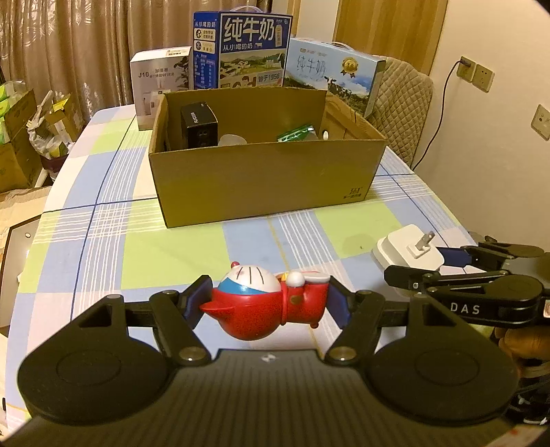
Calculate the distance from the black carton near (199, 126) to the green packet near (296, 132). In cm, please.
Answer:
26.3
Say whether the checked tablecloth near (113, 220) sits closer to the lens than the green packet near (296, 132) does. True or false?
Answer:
true
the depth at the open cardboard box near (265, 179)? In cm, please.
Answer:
33.7
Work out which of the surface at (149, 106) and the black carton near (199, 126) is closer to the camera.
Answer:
black carton near (199, 126)
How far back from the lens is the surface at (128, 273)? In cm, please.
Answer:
29.2
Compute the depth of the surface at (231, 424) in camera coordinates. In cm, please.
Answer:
3.8
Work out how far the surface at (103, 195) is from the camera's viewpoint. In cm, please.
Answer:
38.6
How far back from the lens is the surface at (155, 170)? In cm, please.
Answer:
27.9
